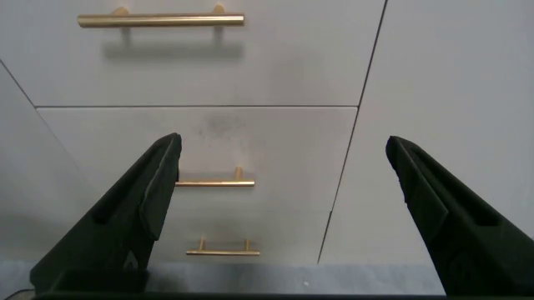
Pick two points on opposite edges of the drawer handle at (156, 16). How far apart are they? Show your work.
True span ≈ 14.1 cm
Opposite edges: (77, 18), (243, 15)
Span in the image = √((243 − 77)² + (18 − 15)²) = 166 px
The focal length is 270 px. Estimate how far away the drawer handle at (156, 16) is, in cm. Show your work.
Distance = focal length × true span ÷ span in the image = 270 × 14.1 ÷ 166 = 22.9 cm
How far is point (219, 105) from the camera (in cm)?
32.6
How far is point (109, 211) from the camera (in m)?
0.077
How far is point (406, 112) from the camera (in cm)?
33.6
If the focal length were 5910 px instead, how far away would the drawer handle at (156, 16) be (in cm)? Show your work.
Distance = focal length × true span ÷ span in the image = 5910 × 14.1 ÷ 166 = 502.0 cm
